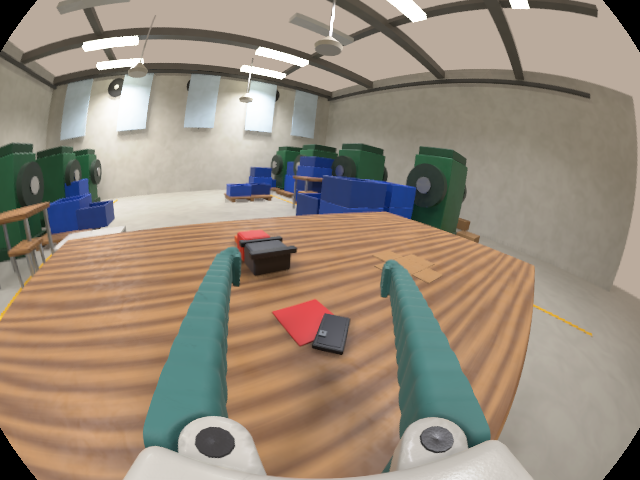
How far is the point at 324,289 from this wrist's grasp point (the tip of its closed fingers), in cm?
20.8

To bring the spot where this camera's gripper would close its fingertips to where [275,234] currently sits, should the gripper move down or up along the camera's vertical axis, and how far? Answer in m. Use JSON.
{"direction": "up", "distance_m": 0.063}

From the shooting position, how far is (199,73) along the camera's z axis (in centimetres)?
537.6

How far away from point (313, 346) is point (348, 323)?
3.32 inches

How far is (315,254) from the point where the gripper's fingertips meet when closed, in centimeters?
38.5

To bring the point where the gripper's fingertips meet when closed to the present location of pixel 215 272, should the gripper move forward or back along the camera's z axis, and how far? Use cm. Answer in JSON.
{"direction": "back", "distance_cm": 11.8}

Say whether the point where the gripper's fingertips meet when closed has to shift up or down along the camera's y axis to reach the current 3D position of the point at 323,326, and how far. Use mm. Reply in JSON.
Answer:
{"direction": "down", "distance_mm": 103}

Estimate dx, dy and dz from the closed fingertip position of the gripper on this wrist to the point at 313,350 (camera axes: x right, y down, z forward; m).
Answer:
(0.001, 0.128, 0.015)

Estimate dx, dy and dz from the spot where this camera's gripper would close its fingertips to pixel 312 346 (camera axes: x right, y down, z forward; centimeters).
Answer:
(0.0, 12.1, 1.6)

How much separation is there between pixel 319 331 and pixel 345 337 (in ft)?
0.143

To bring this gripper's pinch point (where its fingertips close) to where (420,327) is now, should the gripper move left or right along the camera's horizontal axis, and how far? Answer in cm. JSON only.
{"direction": "right", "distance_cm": 6.8}

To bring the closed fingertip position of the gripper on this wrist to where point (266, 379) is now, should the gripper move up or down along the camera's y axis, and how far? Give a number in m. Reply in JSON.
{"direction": "down", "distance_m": 0.143}

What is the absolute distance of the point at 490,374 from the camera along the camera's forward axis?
247 millimetres

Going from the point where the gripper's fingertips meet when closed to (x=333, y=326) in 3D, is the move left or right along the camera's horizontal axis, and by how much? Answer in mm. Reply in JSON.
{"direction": "right", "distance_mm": 34}

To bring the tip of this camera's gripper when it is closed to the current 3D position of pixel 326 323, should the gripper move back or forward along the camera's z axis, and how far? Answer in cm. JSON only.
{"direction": "forward", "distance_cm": 6.5}

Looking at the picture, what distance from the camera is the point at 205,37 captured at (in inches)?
136.55

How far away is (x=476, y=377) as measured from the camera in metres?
0.248

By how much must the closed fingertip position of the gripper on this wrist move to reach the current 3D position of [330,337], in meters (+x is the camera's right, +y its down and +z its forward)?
(0.028, 0.113, 0.032)

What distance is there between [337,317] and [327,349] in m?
0.080

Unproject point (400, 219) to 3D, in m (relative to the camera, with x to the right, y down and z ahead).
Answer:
(0.519, -0.132, 1.375)
